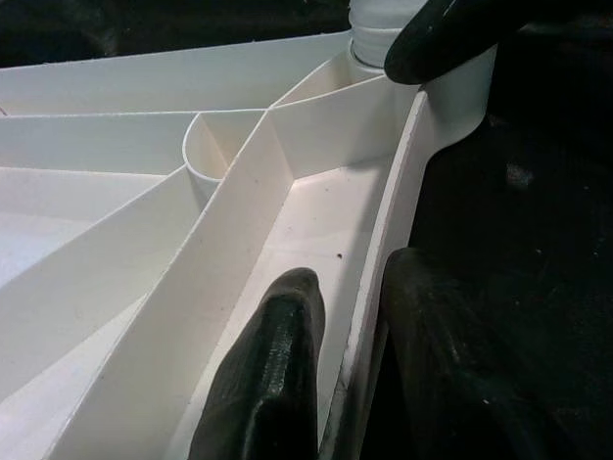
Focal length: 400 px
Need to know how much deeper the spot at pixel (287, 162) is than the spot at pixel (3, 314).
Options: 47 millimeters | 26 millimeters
47 millimeters
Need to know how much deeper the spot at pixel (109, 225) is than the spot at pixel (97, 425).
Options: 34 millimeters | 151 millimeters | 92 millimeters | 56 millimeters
56 millimeters
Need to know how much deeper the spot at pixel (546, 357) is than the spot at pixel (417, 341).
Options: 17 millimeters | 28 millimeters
28 millimeters
